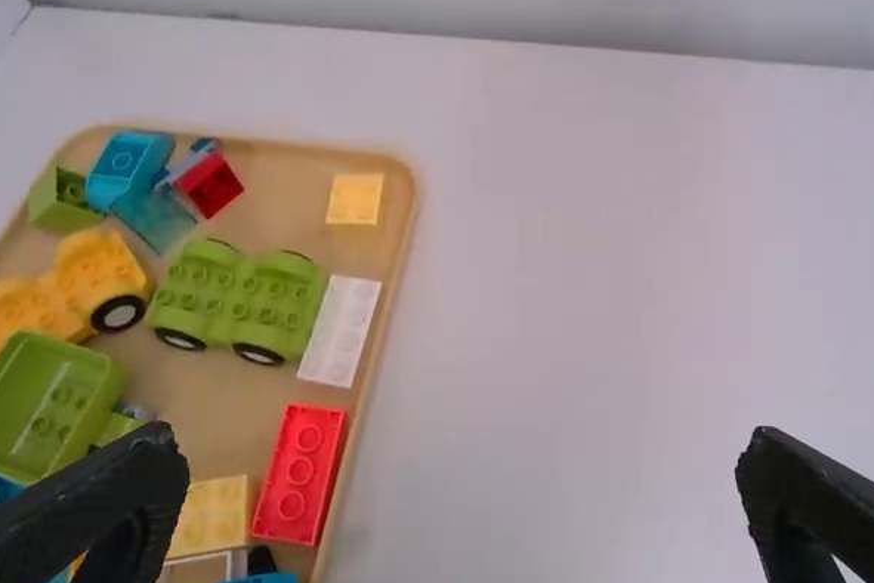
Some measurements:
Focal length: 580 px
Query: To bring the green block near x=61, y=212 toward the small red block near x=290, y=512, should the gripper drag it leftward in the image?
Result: no
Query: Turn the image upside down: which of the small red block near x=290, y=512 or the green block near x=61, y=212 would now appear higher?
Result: the small red block
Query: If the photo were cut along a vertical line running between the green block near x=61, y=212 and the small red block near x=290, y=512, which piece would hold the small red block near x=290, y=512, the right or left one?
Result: right
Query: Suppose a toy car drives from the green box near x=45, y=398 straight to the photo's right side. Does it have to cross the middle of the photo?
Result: yes
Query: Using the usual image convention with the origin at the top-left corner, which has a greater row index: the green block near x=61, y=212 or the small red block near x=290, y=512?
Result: the small red block
